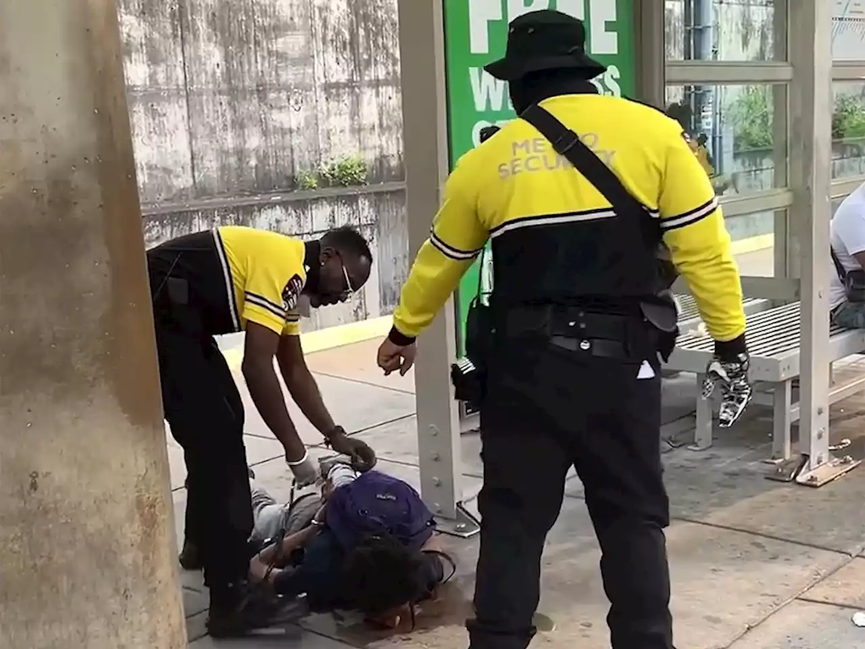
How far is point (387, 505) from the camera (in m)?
3.97
